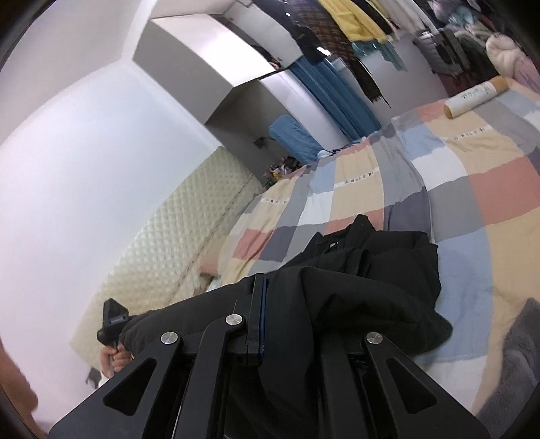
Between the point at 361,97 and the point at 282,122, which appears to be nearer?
the point at 282,122

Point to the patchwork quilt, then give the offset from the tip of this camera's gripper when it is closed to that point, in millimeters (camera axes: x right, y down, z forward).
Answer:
[371, 189], offset (371, -163, 542)

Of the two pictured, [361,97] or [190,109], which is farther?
[361,97]

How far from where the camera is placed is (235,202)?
146.0 centimetres

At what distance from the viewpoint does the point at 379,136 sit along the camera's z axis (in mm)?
830

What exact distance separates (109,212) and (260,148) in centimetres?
135.9

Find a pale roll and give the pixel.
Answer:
(474, 96)

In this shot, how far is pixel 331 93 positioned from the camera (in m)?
1.828

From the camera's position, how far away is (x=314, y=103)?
1855 mm

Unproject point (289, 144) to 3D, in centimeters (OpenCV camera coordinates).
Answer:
(15.1, -55.3, 135.0)

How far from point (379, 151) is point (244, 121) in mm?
1350

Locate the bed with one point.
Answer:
[489, 189]

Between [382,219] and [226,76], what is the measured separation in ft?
4.308

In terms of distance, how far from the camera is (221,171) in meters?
1.453

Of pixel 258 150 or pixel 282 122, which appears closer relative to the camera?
pixel 282 122

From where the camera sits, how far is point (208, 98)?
4.179 ft

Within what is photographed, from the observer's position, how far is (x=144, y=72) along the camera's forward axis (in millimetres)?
1209

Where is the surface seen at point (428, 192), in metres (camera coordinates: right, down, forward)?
(0.444, -0.089, 0.439)

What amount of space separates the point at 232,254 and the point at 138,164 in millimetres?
899

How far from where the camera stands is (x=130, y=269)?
94.2cm
